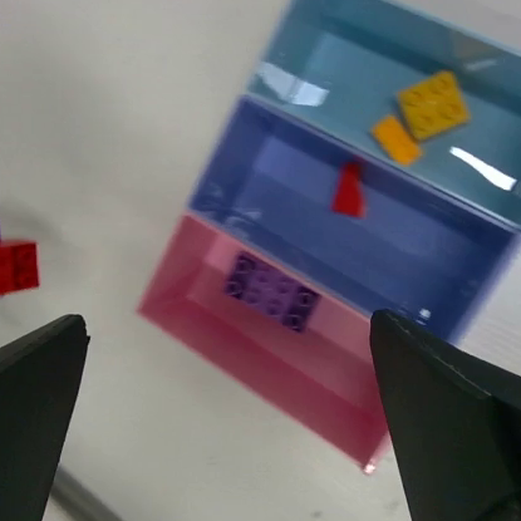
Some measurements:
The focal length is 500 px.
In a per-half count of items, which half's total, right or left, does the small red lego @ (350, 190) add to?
right
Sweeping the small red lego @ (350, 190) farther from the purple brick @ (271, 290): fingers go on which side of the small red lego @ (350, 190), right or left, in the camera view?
left
